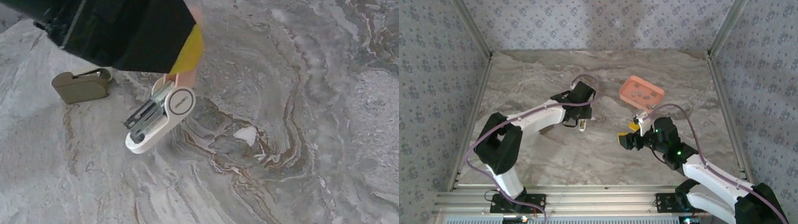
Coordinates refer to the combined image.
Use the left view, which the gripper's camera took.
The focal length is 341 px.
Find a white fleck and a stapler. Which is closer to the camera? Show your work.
White fleck: pixel (245, 134), depth ~ 29.3 cm
Stapler: pixel (158, 119), depth ~ 25.9 cm
Compare the depths: 25.9 < 29.3
Closer: stapler
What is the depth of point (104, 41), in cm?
18.9
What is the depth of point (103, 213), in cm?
28.3
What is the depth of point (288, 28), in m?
0.367
